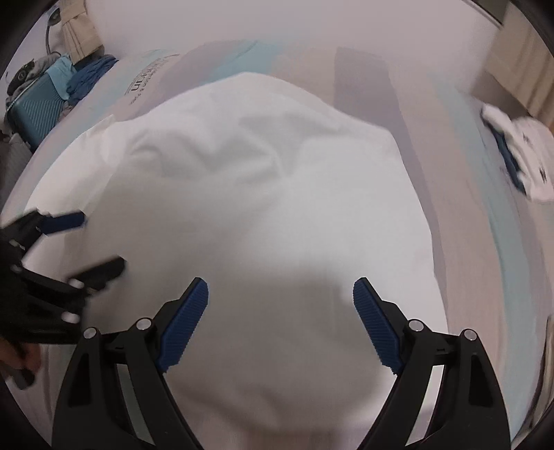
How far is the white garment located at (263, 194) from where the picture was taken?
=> ~20.1 centimeters.
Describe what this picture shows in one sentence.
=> Black and blue gripper fingers reach toward a white garment lying on a striped surface, with another dark gripper at the left and more cloth items near the edges.
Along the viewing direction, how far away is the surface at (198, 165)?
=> ~21.7 centimeters.
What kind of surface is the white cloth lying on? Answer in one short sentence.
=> It is lying on a fabric-like surface with wide stripes in muted grey, beige and pale blue.
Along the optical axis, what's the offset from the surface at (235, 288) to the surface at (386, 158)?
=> ~8.6 centimeters.
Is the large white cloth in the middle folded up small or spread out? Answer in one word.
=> Spread
